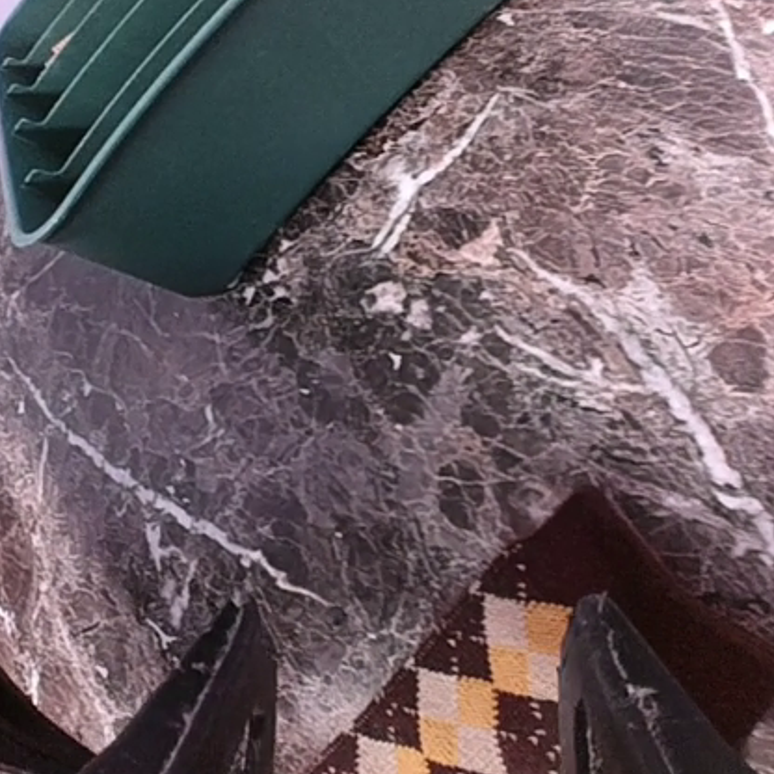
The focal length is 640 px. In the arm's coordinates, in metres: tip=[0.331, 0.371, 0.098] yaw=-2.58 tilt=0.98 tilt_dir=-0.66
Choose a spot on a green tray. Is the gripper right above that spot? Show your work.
Green tray: at (181, 99)
Spot straight below the gripper: (561, 616)
Error right in the image ≈ -0.083 m
Error up in the image ≈ 0.140 m
Image right, in the arm's axes = (cos(yaw), sin(yaw)) = (cos(-2.58), sin(-2.58)) = (-0.846, -0.533)
Image up, in the arm's axes = (-sin(yaw), cos(yaw)) = (0.533, -0.846)
Move = error right * image right + error up * image up = -0.083 * (-0.846, -0.533) + 0.140 * (0.533, -0.846) = (0.145, -0.074) m
Goal = tip + move = (0.331, 0.371) + (0.145, -0.074) = (0.476, 0.297) m
Length of the move = sqrt(0.145^2 + (-0.074)^2) = 0.163 m
Lined up (within 0.02 m)? 0.163 >= 0.02, so no
